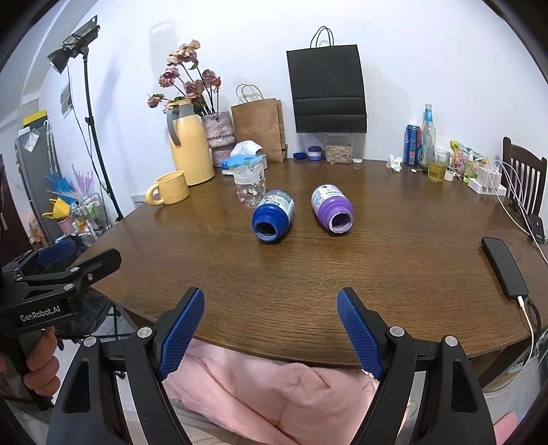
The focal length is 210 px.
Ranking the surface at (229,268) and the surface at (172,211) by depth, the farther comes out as the surface at (172,211).
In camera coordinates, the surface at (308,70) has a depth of 55.4 cm.
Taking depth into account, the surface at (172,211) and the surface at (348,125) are 61.3 cm apart.
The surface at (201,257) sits 35.0 cm from the camera.
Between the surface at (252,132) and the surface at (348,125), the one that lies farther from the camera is the surface at (252,132).
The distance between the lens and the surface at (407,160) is 68.5 cm.
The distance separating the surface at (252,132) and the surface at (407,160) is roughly 64.5 cm.
